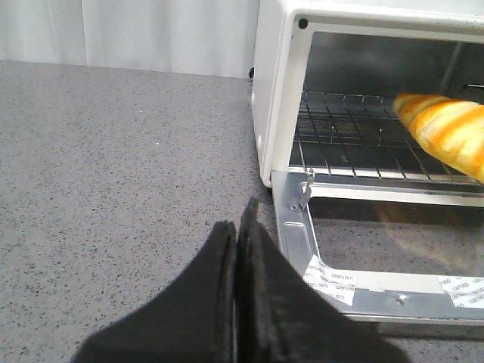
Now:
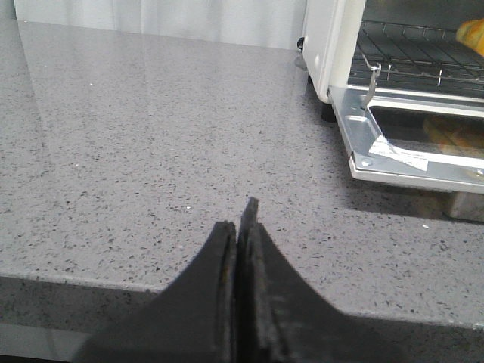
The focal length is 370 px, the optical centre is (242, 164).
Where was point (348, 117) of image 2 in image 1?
[286, 223]
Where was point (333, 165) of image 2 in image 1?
hidden
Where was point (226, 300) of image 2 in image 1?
on the gripper
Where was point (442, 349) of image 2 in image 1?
out of view
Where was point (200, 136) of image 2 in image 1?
[144, 238]
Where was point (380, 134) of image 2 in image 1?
[314, 252]
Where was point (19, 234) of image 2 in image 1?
out of view
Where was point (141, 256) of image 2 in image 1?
out of view
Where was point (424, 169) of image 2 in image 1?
[350, 303]
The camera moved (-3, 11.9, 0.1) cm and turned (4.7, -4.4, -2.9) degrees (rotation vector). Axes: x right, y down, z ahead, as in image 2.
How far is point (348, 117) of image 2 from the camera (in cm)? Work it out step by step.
Same point in image 1: (286, 223)
Lens distortion: small
Corrected for the turn = (286, 223) rotated by (-4.7, 4.4, 2.9) degrees = (312, 258)
Disparity in y = 258 - 117 = 141 px
Pixels from centre = 258 - 164 = 94 px
Depth = (focal length * move down - pixels from centre * move ahead) / disparity = (370 * 11.9 - 94 * 0.1) / 141 = (4403 - 9.4) / 141 = 4393.6 / 141 = 31.2 cm
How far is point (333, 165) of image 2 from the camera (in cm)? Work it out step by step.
Same point in image 1: hidden, so can't triangulate
Depth: about 31.5 cm
